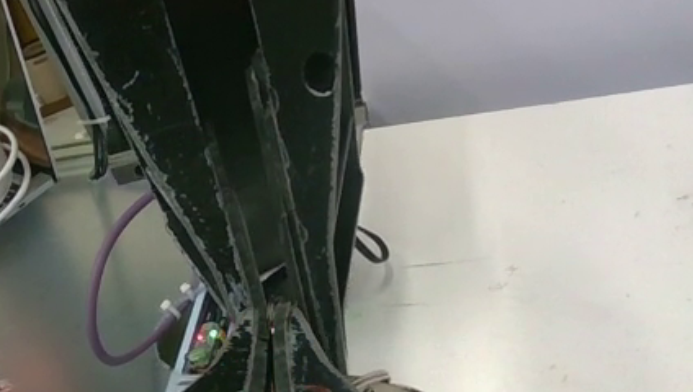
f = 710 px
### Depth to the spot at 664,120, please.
63 cm

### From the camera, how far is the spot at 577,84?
78 cm

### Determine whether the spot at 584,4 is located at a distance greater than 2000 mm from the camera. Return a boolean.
False

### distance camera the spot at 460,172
63 cm

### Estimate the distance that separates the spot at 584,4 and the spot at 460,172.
24 cm

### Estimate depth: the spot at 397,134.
70 cm

